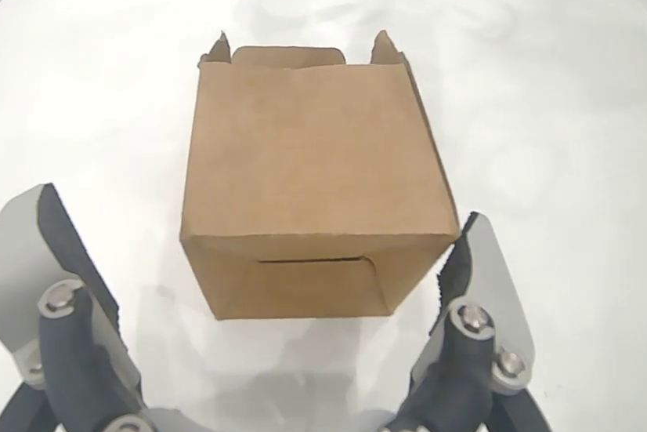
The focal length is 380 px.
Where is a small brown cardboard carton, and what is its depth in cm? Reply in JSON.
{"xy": [318, 199], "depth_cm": 10.7}
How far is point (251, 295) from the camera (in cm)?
13.2
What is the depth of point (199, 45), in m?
0.287
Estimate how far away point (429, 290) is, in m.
0.177
